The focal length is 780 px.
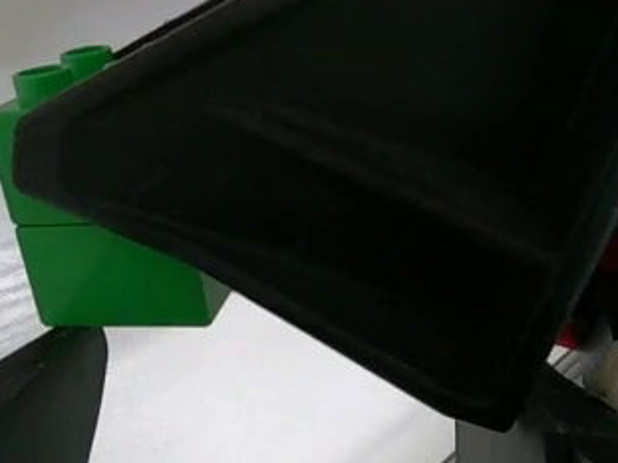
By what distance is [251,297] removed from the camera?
0.11 m

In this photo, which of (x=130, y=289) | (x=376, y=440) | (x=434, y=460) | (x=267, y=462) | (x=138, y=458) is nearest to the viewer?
(x=130, y=289)

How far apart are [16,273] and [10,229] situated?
0.51 inches

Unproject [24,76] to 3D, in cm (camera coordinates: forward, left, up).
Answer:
(12.6, 4.6, 2.5)

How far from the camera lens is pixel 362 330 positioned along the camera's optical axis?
10.3 cm

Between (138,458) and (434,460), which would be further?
(434,460)

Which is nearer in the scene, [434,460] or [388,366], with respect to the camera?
[388,366]

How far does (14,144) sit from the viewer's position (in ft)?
0.37

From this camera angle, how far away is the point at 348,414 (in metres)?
0.36

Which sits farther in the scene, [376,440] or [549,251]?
[376,440]

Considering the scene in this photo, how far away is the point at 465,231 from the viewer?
3.69 inches

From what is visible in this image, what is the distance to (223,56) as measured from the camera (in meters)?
0.10

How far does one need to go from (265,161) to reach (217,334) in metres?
0.19

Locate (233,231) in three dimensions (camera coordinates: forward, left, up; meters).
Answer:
(0.106, 0.010, 0.000)

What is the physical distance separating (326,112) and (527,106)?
0.02 m

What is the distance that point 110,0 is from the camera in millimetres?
221

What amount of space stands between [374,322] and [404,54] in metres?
0.04

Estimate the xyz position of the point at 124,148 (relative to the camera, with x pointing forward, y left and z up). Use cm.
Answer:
(10.6, 2.5, 1.1)

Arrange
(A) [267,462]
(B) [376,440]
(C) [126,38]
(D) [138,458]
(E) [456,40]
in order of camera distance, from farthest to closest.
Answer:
(B) [376,440]
(A) [267,462]
(D) [138,458]
(C) [126,38]
(E) [456,40]

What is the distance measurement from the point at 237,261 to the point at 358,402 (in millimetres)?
271

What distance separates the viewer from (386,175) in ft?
0.32

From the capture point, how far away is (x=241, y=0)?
3.73 inches

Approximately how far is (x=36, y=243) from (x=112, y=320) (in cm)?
1.9
